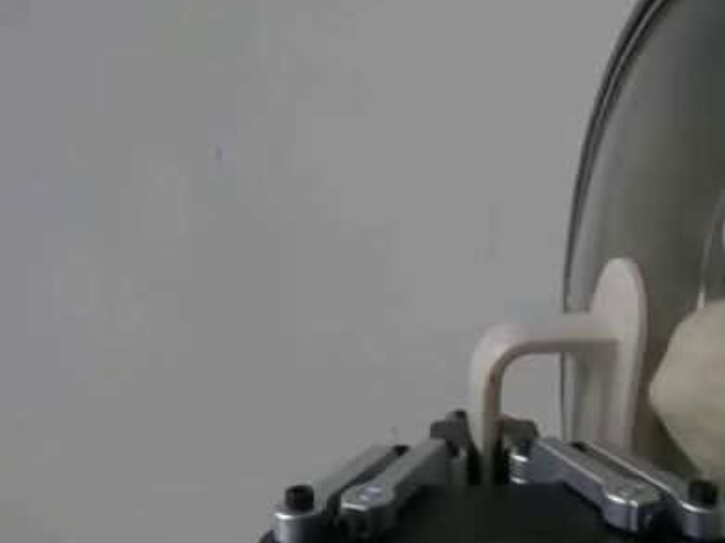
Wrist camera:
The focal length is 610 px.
From where the picture was taken, the spot at (188, 441) is about 0.54 m away.
From where the picture was taken, the spot at (457, 310) is about 0.50 m away.
From where the picture was taken, the spot at (466, 308) is about 0.50 m away.
From where the picture was taken, the spot at (447, 227) is about 0.49 m away.
From where the picture was taken, the spot at (538, 75) is about 0.47 m away.
From where the picture was taken, the spot at (292, 371) is about 0.52 m away.
The range from the camera to the spot at (6, 397) is 0.55 m.
Going straight from the spot at (466, 308) to the spot at (447, 227) covers 0.07 m.
